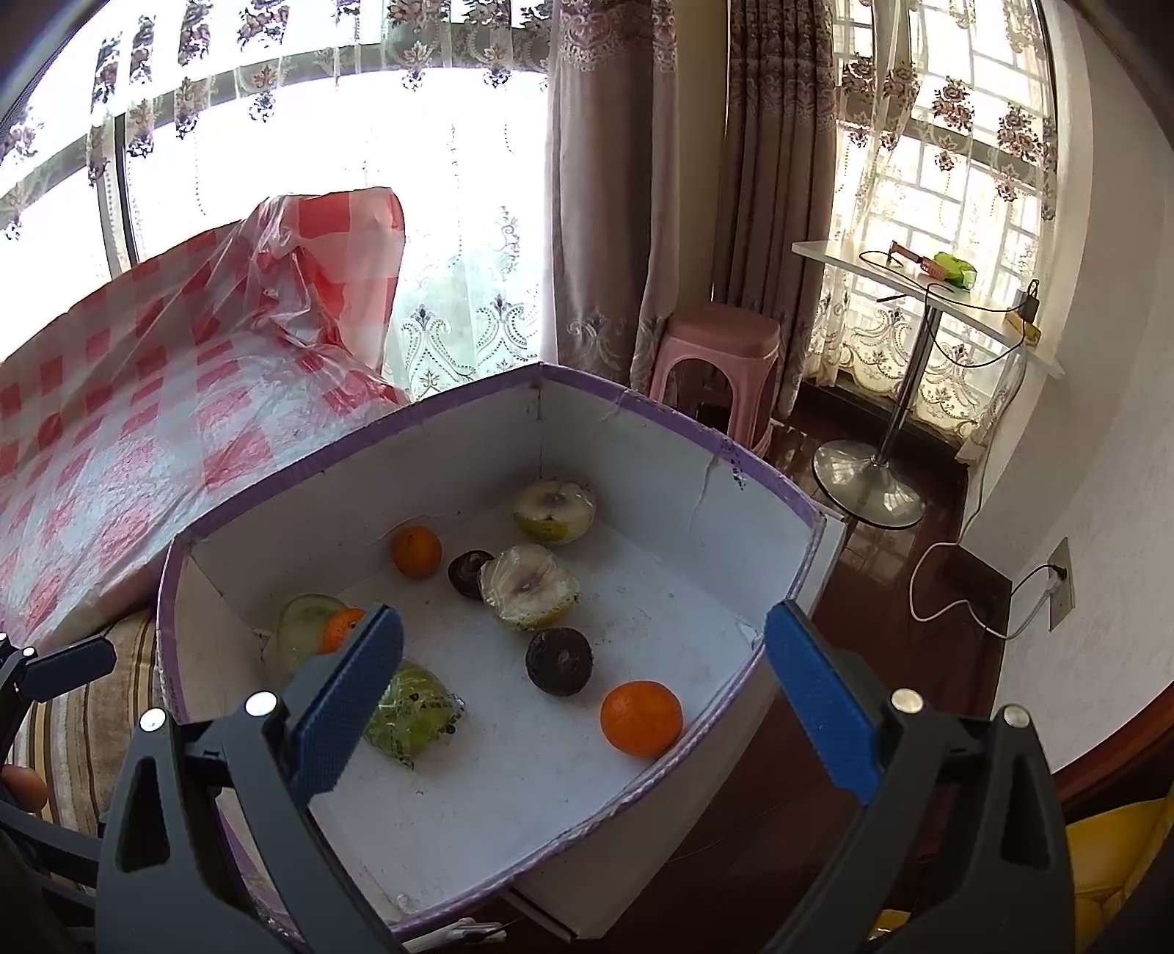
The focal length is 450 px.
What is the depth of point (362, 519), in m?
0.298
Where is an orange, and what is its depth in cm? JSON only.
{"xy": [642, 720], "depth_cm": 21.2}
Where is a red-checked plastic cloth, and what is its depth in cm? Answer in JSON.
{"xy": [230, 356], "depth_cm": 40.8}
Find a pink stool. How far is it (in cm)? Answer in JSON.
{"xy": [735, 339], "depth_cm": 100.4}
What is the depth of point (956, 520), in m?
1.140
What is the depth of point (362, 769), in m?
0.205
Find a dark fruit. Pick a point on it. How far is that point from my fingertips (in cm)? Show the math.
Where the fingertips would meet: at (588, 608), depth ≈ 12.9 cm
Dark fruit: at (560, 654), depth ≈ 25.4 cm
Forward = object depth - fingertip depth = 25.4 - 12.9 = 12.5 cm
Right of the fingertips ≈ -1.6 cm
Down from the fingertips ≈ 6.4 cm
Distance = √(forward² + right² + down²) = √(12.5² + (-1.6)² + 6.4²) = 14.1 cm
